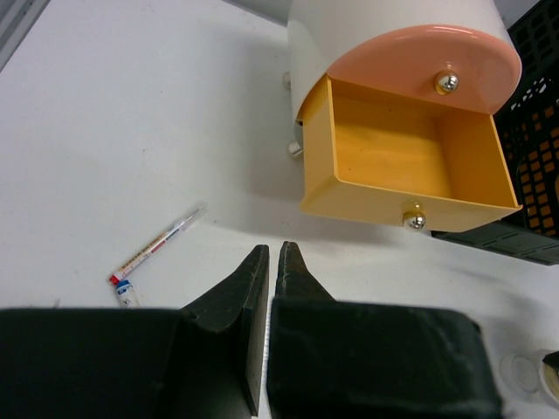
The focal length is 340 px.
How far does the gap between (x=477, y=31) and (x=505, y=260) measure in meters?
0.40

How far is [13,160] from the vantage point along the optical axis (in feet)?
1.19

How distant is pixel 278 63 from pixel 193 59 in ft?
0.44

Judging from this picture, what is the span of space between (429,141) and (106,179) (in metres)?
0.40

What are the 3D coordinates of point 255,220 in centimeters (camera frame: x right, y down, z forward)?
(-3.3, 0.8, 43.2)

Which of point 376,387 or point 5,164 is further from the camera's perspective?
point 5,164

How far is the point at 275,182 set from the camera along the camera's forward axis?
1.512ft

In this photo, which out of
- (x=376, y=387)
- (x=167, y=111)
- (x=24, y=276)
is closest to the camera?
(x=376, y=387)

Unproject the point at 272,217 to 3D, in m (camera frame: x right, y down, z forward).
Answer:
(-0.013, 0.005, 0.441)

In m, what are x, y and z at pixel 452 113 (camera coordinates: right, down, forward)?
(0.222, -0.131, 0.442)

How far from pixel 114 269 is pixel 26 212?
0.11 meters

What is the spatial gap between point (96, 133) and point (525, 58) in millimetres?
546

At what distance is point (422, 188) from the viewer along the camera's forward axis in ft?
1.34

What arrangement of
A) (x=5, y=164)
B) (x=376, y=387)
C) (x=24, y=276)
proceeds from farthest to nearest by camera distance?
(x=5, y=164)
(x=24, y=276)
(x=376, y=387)

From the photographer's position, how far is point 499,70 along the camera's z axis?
32.7 cm

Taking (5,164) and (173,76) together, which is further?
(173,76)

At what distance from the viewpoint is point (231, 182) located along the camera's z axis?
1.441 feet

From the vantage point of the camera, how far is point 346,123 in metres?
0.41

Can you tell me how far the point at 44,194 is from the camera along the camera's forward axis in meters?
0.36

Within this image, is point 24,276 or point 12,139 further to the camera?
point 12,139

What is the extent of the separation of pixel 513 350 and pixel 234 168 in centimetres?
47.9

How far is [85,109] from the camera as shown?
41.0cm

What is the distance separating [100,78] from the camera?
17.01 inches
